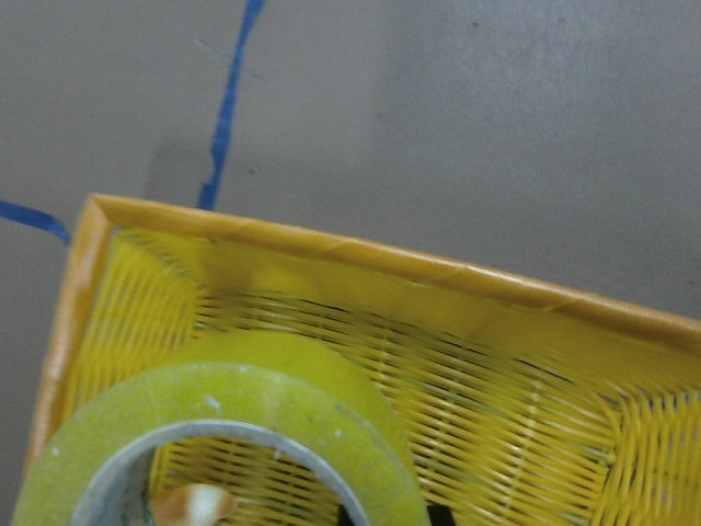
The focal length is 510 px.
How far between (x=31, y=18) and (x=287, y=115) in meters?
0.168

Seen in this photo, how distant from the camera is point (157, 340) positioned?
0.256m

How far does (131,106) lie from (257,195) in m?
0.090

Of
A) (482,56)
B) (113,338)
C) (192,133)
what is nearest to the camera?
(113,338)

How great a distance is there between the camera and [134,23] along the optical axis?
0.286 meters

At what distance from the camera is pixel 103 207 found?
8.45 inches

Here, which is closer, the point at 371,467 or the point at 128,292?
the point at 371,467

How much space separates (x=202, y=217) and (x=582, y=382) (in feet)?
0.612

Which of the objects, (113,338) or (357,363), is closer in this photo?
(113,338)

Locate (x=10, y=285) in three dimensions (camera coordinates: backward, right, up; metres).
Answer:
(-0.300, -0.203, -0.014)

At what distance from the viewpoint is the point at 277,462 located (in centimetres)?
26.3

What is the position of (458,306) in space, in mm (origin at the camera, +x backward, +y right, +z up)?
(-209, 44, -19)

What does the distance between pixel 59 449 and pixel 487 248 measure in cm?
20.3

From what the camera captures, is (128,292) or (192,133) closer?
(128,292)

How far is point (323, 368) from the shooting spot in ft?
0.398

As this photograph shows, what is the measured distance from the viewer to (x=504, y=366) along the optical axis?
0.800 feet

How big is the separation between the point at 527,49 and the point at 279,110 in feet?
0.428

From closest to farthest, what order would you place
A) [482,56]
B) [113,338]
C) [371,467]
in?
[371,467] → [113,338] → [482,56]

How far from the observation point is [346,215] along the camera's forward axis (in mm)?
268

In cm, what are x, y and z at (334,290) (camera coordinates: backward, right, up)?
(-23.6, -0.8, -1.4)

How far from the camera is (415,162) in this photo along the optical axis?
262 mm

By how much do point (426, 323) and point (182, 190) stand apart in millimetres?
153

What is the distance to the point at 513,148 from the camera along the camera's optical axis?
0.254 m
